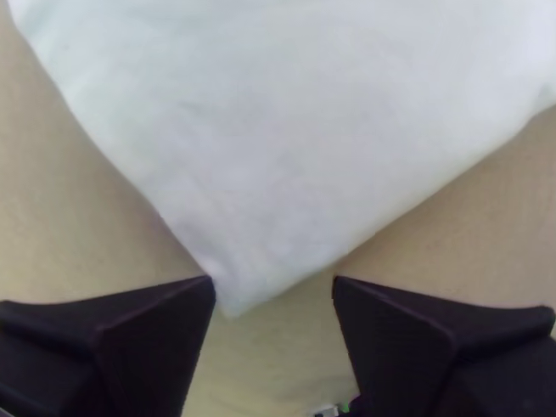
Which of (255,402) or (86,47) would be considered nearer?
(86,47)

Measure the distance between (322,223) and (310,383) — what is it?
0.123 meters

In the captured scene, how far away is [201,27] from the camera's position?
0.078 metres

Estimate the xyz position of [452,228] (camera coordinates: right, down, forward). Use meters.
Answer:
(0.082, 0.010, 0.120)

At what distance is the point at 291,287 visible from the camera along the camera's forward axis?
12.4 centimetres

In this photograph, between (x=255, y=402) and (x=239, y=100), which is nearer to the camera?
(x=239, y=100)

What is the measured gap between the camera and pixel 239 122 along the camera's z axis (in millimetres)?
92

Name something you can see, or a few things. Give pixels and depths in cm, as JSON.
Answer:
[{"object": "t-shirt", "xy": [294, 143], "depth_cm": 9.3}]

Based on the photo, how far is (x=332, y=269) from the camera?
123 mm

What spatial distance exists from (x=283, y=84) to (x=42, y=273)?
14.7cm

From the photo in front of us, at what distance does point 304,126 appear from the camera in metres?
0.092

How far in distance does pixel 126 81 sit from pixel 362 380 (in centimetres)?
12.7

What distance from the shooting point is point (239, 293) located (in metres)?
0.113

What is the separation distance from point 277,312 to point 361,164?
79 millimetres

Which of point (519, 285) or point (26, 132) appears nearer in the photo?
point (26, 132)

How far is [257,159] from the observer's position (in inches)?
3.73

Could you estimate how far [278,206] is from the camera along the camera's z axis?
0.101 meters

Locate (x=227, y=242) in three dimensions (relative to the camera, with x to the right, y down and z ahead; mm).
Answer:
(-18, 12, 104)
